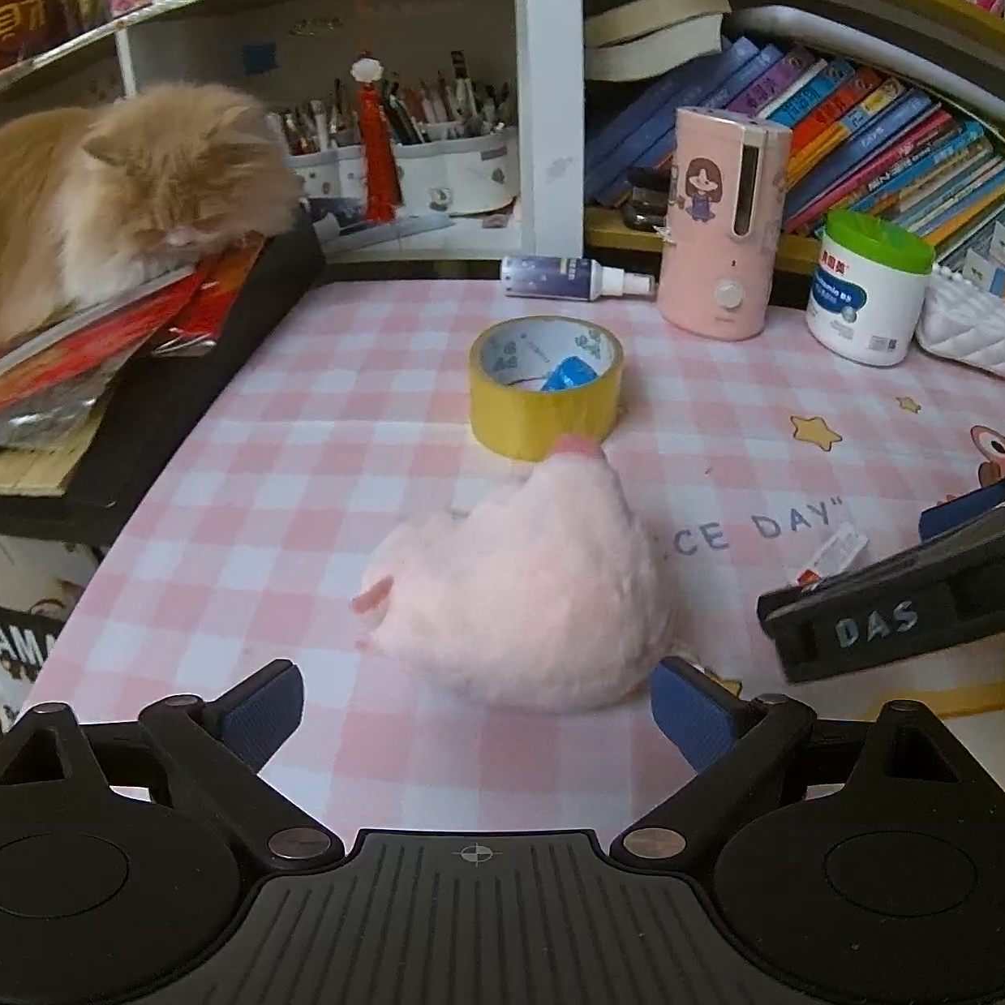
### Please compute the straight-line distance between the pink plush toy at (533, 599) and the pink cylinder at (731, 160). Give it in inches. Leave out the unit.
13

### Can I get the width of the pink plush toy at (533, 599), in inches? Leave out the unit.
3

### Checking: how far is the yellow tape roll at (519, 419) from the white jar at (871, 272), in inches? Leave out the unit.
11

